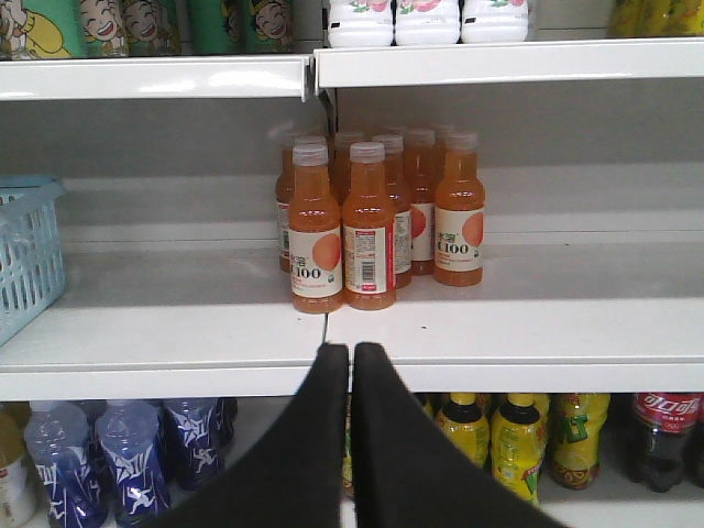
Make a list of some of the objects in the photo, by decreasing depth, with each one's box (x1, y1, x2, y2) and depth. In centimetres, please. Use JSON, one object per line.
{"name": "yellow bottle", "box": [551, 393, 610, 490], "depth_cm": 72.6}
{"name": "dark cola bottle", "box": [627, 393, 701, 493], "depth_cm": 72.1}
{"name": "orange sauce bottle", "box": [404, 129, 437, 275], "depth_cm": 71.7}
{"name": "green can", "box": [188, 0, 242, 55], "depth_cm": 71.6}
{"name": "green can", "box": [242, 0, 294, 53], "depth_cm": 69.7}
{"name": "orange sauce bottle", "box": [435, 133, 485, 286], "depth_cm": 68.6}
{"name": "orange sauce bottle", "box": [372, 134, 411, 288], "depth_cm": 67.1}
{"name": "yellow bottle", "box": [436, 393, 491, 468], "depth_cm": 66.3}
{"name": "orange sauce bottle", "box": [330, 131, 364, 206], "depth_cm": 66.1}
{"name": "yellow bottle", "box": [491, 393, 542, 505], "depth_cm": 65.7}
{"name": "light blue plastic basket", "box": [0, 176, 65, 345], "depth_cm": 64.8}
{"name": "orange sauce bottle", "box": [289, 144, 343, 314], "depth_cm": 64.0}
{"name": "green can", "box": [122, 0, 180, 56], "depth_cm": 63.6}
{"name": "orange sauce bottle", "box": [342, 142, 396, 310], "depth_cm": 62.5}
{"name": "green can", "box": [79, 0, 129, 57], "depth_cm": 55.1}
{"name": "white plastic container", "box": [328, 0, 394, 47], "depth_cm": 51.9}
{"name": "green can", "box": [0, 0, 87, 59], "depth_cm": 47.9}

